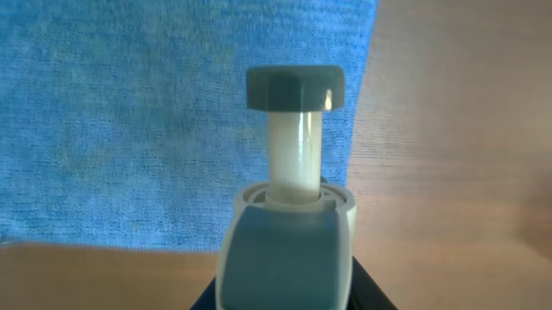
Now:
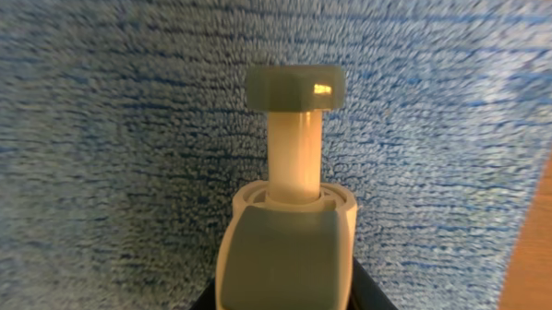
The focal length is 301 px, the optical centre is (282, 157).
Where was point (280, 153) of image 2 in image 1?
moved
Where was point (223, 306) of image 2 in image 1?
on the gripper
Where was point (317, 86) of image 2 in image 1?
moved
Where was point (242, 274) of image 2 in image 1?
on the gripper
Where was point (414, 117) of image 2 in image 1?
out of view
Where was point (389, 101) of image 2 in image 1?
out of view
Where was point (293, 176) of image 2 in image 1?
moved
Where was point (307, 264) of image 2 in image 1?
on the gripper
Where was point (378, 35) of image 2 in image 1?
out of view
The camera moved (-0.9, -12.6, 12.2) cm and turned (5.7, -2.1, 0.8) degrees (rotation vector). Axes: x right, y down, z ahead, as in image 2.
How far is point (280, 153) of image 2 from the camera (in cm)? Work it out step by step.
Match in image 1: it moved, so can't triangulate
Depth ≈ 7.3 cm
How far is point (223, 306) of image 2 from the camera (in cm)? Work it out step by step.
Match in image 1: it moves with the camera, so can't triangulate
Depth ≈ 6.0 cm
